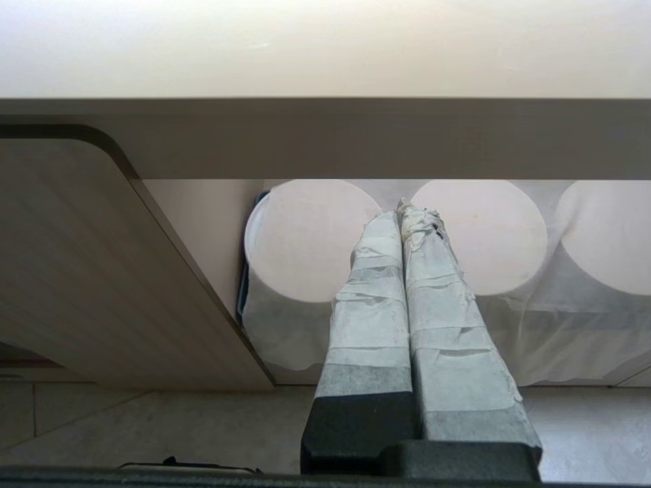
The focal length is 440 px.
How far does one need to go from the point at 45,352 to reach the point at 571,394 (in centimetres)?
114.4

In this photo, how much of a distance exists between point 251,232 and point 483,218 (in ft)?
1.294

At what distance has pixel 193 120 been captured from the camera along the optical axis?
1.088ft

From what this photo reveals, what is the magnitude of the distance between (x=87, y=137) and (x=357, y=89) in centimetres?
21.7

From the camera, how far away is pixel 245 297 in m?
0.727

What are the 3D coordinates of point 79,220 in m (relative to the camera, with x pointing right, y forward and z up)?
(-0.246, 0.455, 0.023)

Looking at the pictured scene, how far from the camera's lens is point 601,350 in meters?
0.743

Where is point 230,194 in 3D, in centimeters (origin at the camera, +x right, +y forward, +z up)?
(-14.6, 68.6, 7.5)

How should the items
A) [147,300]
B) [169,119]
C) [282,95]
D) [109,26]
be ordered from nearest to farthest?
[282,95] < [169,119] < [109,26] < [147,300]

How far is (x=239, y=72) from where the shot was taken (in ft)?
1.065

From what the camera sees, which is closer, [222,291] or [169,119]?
[169,119]

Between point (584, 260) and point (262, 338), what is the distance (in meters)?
0.556

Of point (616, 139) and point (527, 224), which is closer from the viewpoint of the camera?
point (616, 139)

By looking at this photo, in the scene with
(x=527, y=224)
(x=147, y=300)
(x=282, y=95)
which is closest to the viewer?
(x=282, y=95)

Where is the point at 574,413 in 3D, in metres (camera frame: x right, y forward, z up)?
(0.594, 0.978, -0.408)

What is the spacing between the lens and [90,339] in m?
0.774

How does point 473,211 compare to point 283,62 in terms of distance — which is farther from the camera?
point 473,211

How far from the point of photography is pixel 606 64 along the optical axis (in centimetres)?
30.5

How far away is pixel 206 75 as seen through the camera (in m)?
0.325

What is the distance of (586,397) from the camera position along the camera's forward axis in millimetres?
995

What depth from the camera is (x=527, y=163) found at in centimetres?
36.0

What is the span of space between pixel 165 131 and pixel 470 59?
0.786 feet

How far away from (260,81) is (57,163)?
193 mm
